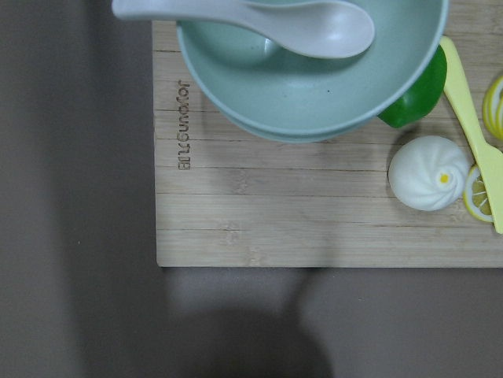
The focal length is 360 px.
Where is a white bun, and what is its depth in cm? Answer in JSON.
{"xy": [428, 178], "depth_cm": 27.2}
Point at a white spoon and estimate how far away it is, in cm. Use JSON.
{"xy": [259, 16], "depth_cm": 20.6}
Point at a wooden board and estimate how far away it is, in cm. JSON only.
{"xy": [314, 221], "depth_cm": 30.9}
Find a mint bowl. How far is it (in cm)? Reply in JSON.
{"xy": [314, 87], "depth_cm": 23.4}
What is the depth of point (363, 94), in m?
0.21
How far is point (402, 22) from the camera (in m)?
0.20
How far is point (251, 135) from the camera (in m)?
0.30
